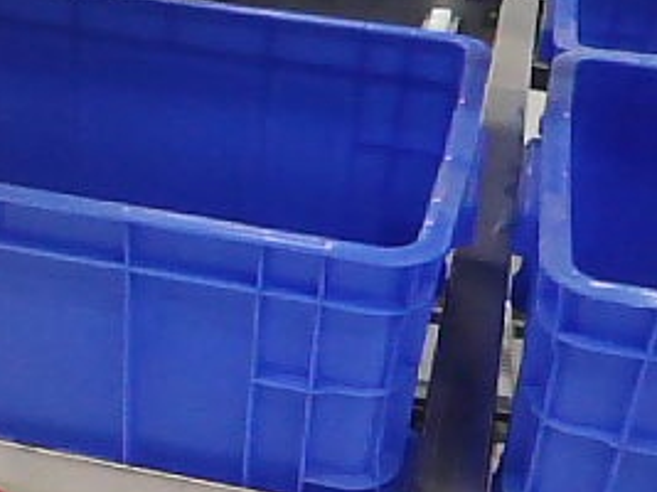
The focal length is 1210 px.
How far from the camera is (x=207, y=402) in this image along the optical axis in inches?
23.24

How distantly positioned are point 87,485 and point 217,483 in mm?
70

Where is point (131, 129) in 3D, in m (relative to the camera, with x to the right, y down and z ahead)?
(-0.139, -0.082, 0.856)

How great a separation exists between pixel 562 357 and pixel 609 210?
29.7 centimetres

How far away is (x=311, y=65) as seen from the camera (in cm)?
81.8

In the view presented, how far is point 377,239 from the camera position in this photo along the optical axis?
0.857 m

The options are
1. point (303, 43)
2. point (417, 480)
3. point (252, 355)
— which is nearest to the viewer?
point (252, 355)

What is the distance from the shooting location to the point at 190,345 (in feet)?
1.891

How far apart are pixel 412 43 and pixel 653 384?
0.335 meters

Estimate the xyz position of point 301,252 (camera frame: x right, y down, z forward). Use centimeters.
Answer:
(-1.2, 0.3, 53.3)

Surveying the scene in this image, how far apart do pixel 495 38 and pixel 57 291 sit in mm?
797

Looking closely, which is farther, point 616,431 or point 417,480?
point 417,480

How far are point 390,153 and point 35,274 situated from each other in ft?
1.067

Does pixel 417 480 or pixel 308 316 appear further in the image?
pixel 417 480

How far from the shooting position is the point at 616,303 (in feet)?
1.703

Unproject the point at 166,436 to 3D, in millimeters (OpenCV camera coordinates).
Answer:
(-82, 97, 605)

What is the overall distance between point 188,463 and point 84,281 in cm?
11.3

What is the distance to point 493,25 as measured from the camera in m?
1.391

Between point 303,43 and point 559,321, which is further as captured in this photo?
point 303,43

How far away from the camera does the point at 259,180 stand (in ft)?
2.805

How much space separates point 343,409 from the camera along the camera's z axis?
0.578 meters

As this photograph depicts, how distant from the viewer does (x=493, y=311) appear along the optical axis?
778 mm

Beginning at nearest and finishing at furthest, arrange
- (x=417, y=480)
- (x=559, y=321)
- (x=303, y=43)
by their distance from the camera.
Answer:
(x=559, y=321)
(x=417, y=480)
(x=303, y=43)
